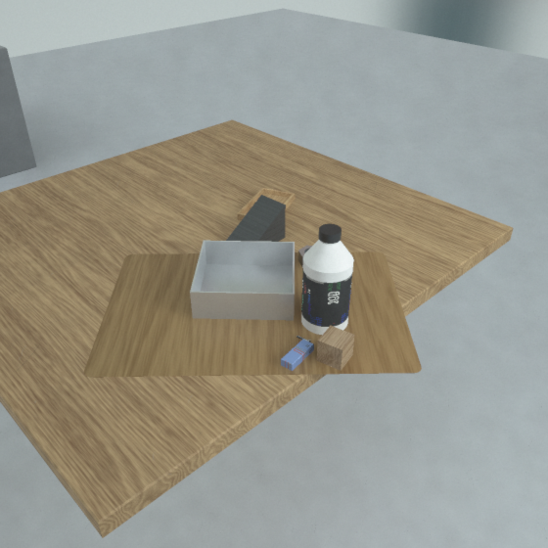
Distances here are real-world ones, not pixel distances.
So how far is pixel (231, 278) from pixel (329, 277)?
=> ~22.0 centimetres
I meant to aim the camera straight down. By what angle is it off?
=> ~56°
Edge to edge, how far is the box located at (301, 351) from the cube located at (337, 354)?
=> ~1.3 centimetres
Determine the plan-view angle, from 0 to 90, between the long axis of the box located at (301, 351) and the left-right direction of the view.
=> ~53°
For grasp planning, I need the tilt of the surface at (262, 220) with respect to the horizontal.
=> ~31°
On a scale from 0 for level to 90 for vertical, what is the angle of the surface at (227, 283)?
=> ~0°
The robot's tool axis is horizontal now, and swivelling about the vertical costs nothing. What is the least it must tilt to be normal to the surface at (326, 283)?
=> ~0°
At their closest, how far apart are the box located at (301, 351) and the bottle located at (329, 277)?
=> ~3.1 centimetres
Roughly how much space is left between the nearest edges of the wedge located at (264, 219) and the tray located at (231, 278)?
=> ~1.1 centimetres
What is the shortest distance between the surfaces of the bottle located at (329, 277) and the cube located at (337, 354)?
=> ~2.2 centimetres
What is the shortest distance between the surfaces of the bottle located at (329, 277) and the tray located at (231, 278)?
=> ~1.1 centimetres
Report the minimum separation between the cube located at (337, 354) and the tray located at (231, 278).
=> ~7.3 centimetres
